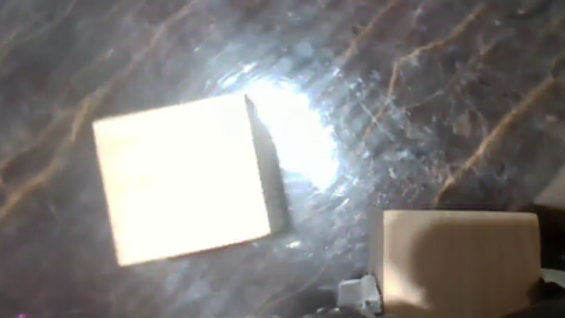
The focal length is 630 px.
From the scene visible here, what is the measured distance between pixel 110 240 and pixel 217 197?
0.07 metres

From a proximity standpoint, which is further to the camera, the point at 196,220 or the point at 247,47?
the point at 247,47

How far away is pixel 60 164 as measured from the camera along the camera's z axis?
0.862ft

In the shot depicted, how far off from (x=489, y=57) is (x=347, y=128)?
0.06 meters

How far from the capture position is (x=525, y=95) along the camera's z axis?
0.809 feet

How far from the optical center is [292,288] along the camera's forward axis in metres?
0.25

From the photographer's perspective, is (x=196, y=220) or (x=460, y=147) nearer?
(x=196, y=220)

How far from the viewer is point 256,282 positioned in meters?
0.26

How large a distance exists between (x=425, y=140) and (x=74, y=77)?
144mm

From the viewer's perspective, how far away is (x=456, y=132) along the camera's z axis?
0.816 feet

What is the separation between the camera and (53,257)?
262 mm

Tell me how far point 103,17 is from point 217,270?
0.11 metres

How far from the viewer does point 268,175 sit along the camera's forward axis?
233mm

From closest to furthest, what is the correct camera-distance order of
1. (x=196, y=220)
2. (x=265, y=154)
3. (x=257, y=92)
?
(x=196, y=220) < (x=265, y=154) < (x=257, y=92)

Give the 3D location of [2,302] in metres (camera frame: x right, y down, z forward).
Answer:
(-0.110, 0.057, 0.263)

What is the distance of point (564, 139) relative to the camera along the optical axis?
245 mm

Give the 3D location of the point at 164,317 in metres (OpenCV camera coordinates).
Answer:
(-0.046, 0.063, 0.257)

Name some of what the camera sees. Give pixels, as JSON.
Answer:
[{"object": "tan block", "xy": [461, 272]}]
